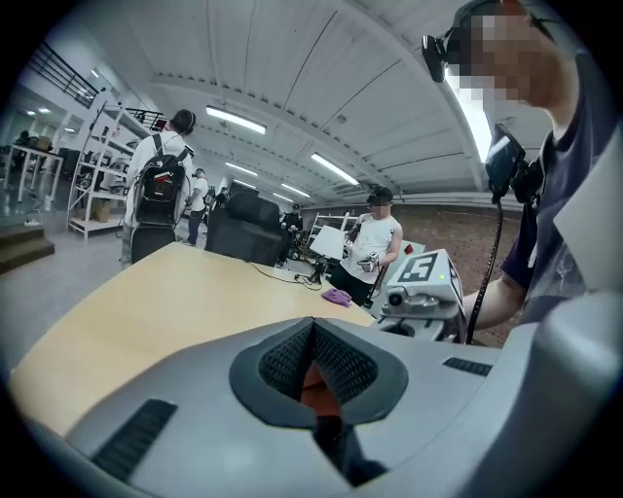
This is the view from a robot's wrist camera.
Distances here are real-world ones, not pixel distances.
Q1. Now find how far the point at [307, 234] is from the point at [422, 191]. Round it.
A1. 3.6m

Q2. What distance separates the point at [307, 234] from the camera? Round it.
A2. 5.0m

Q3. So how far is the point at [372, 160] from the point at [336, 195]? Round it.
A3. 2.2m

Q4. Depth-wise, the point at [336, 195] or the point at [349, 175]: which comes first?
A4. the point at [349, 175]

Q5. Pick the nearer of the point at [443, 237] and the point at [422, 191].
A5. the point at [443, 237]

